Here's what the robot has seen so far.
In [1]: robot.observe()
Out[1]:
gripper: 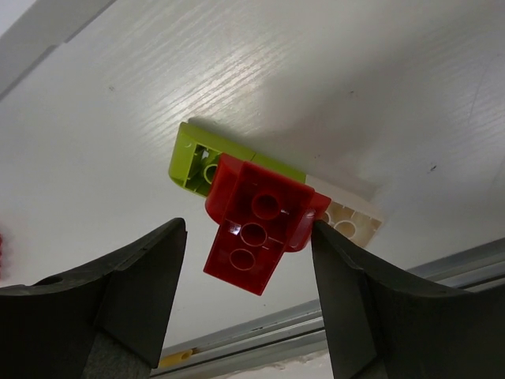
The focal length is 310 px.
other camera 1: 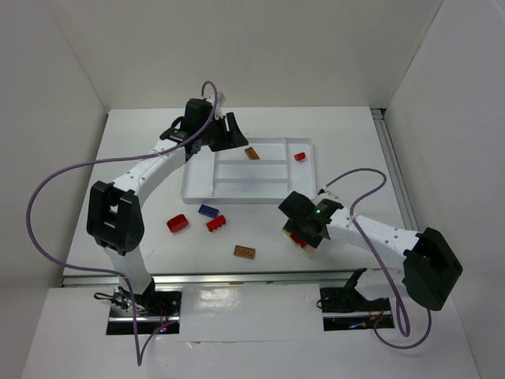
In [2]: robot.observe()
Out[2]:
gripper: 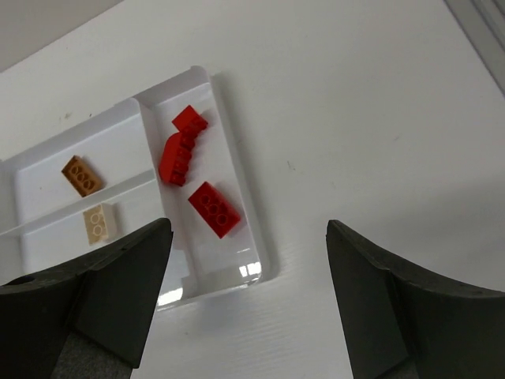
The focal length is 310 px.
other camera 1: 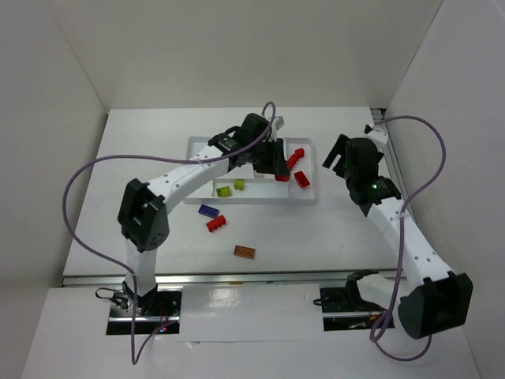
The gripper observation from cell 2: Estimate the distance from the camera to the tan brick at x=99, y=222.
39 centimetres
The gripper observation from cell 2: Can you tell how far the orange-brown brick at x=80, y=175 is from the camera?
43 centimetres
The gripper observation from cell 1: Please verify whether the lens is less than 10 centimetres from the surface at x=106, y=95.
No
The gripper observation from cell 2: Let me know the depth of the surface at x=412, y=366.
7 centimetres
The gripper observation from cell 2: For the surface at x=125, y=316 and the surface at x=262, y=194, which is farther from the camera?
The surface at x=262, y=194
